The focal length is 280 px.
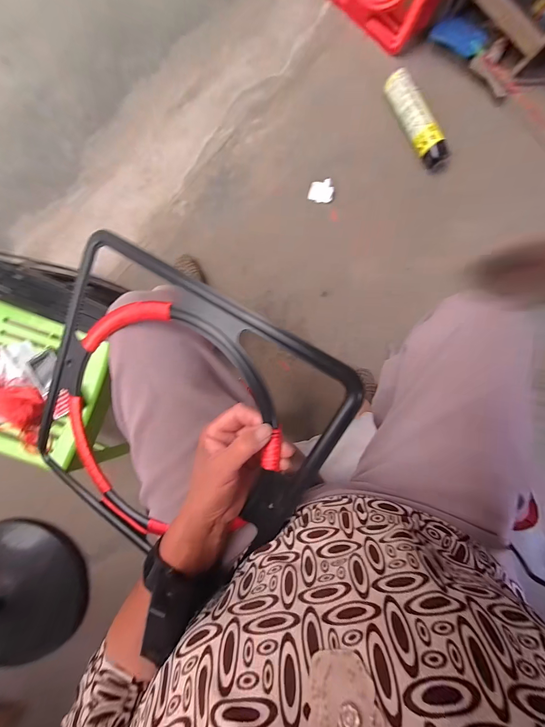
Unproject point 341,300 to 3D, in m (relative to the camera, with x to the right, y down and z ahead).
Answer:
(0.204, -0.187, 0.824)

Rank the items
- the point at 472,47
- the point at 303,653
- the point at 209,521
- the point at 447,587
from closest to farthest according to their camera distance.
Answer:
the point at 303,653 < the point at 447,587 < the point at 209,521 < the point at 472,47

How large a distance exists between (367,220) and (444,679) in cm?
88.5

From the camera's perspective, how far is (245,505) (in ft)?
0.96

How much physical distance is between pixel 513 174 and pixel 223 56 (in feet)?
3.22

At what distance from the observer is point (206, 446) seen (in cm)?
27.7

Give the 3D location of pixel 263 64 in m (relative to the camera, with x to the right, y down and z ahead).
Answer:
(-0.027, -0.890, 0.825)

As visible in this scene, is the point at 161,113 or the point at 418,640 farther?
the point at 161,113

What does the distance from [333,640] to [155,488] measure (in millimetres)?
221

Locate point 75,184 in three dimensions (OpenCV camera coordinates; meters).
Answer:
(-0.592, -0.538, 0.832)

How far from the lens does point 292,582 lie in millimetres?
238

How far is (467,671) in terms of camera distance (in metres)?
0.17

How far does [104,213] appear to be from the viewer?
0.83m

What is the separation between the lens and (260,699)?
173 millimetres

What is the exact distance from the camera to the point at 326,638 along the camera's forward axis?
0.629 feet

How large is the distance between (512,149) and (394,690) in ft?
4.25

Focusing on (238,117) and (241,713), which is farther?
(238,117)

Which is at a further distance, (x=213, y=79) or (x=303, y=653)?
(x=213, y=79)

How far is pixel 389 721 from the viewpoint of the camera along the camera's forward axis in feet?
0.51

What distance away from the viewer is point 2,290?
49.8 cm

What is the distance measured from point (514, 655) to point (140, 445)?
34.7 cm

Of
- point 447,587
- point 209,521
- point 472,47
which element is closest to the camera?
point 447,587

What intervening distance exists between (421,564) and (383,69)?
118.9cm
